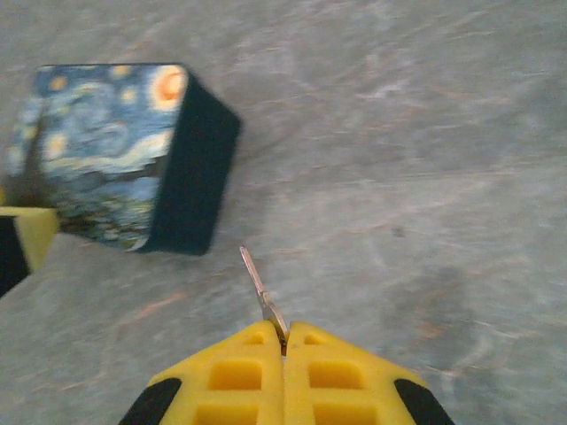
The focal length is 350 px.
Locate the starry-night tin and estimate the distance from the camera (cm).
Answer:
(115,155), 23.6 cm

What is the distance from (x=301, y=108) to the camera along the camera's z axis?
272mm

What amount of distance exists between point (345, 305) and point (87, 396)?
0.811 ft

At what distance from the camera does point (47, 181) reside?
26.0 cm

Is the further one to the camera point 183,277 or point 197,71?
point 197,71

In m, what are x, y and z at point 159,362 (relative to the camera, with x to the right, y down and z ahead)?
(-0.104, 0.124, 0.280)

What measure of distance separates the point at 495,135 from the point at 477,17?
8.7 cm

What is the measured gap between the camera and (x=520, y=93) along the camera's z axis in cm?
21.5

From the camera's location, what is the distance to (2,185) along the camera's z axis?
28.2cm

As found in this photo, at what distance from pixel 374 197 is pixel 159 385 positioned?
0.198m

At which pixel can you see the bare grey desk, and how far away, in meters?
(399, 133), 0.239 meters

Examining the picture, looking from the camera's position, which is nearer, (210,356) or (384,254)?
(210,356)

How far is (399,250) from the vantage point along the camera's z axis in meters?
0.225

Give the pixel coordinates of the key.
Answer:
(260,288)

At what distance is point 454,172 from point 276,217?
126mm

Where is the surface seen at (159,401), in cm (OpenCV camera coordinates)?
(-2.2, 3.2, 5.8)

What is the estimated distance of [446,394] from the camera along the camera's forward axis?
0.655 ft

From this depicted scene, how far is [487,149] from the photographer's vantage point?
0.216m

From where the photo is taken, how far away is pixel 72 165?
252 mm

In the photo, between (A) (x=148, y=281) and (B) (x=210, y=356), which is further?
(A) (x=148, y=281)
